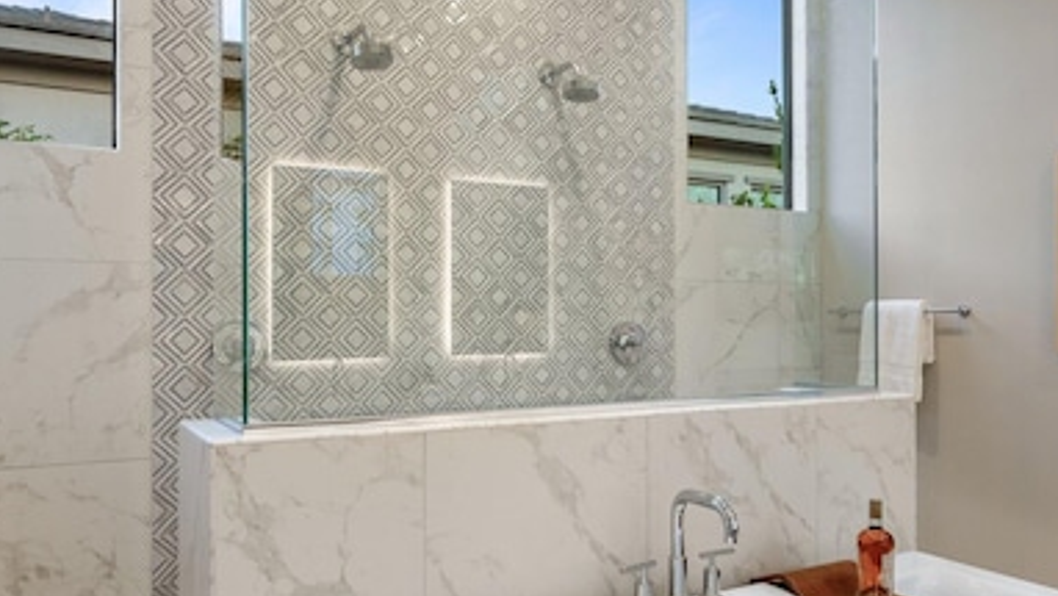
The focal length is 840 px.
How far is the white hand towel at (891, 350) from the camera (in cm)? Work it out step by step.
Edge pixels: (914, 298), (915, 402)
Actual size ≈ 38.0 cm
Size in the image = √((915 - 914)² + (402 - 298)²) = 104 px
Distance = focal length × actual size / size in the image = 840 × 38.0 / 104 = 306.9 cm
